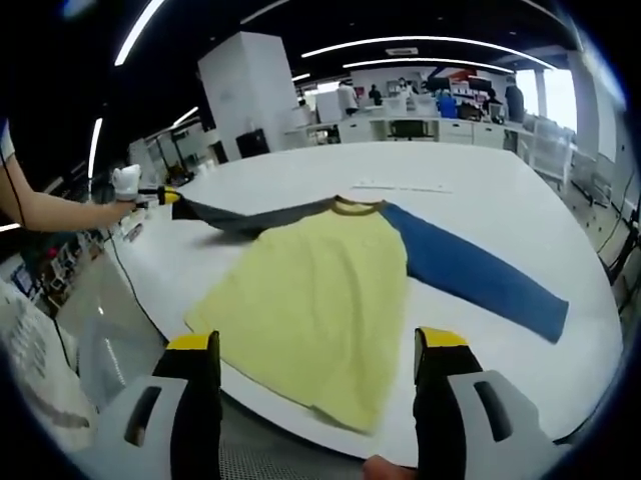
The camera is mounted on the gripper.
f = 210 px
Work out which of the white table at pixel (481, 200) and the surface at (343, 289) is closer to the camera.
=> The surface at (343, 289).
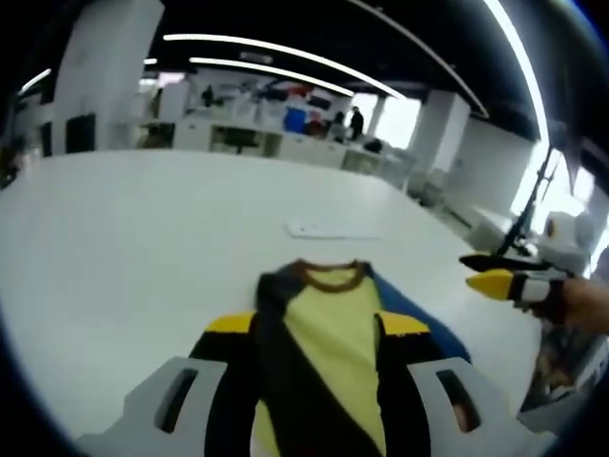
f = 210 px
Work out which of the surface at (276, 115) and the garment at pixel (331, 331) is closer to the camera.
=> The garment at pixel (331, 331).
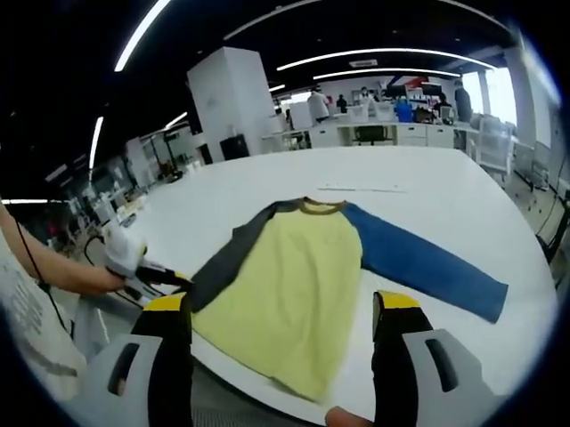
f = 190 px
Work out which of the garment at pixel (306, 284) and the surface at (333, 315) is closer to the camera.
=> The surface at (333, 315).
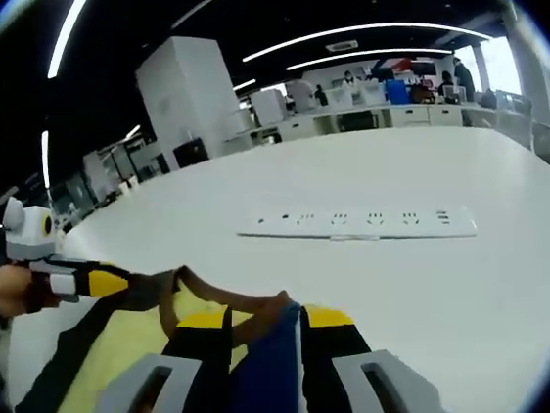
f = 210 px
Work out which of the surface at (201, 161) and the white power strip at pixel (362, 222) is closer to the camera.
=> The white power strip at pixel (362, 222).
